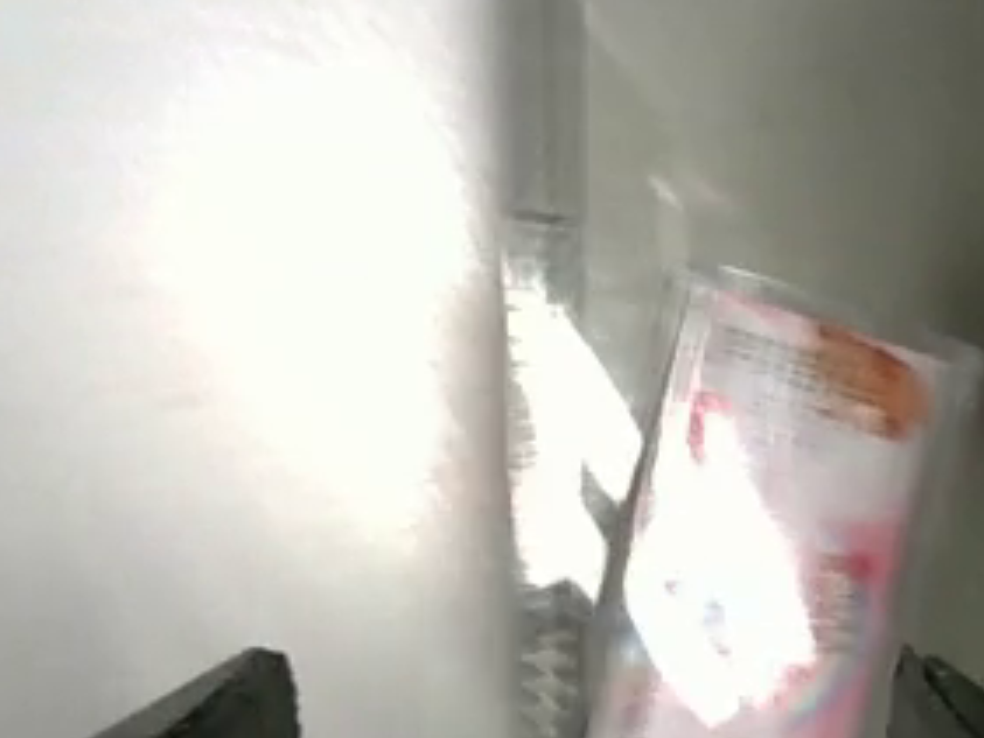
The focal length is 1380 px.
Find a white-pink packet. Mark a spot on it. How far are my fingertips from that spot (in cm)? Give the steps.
Where the fingertips would meet: pixel (590, 688), depth ≈ 14.9 cm
White-pink packet: pixel (800, 442), depth ≈ 26.9 cm
Forward = object depth - fingertip depth = 26.9 - 14.9 = 12.0 cm
Right of the fingertips ≈ 3.6 cm
Down from the fingertips ≈ -3.5 cm
Total distance = sqrt(forward^2 + right^2 + down^2) = sqrt(12.0^2 + 3.6^2 + (-3.5)^2) = 13.0 cm
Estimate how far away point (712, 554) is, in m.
0.265
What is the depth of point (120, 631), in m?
0.261
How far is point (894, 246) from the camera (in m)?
0.299
